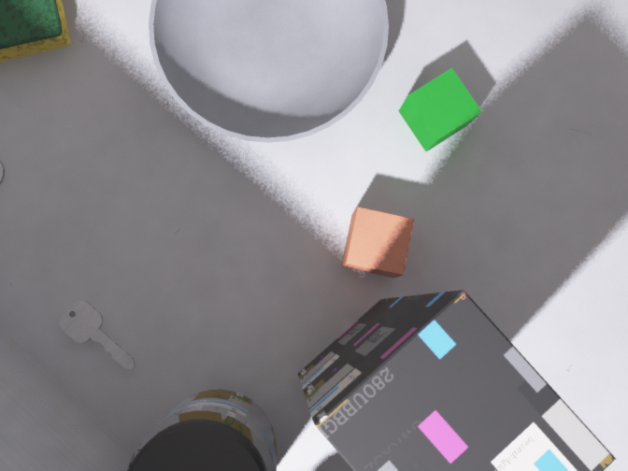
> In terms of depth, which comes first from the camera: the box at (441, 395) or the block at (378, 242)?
The box
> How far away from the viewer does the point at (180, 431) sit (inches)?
About 12.3 inches
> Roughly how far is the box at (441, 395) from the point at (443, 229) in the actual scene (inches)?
About 8.6 inches
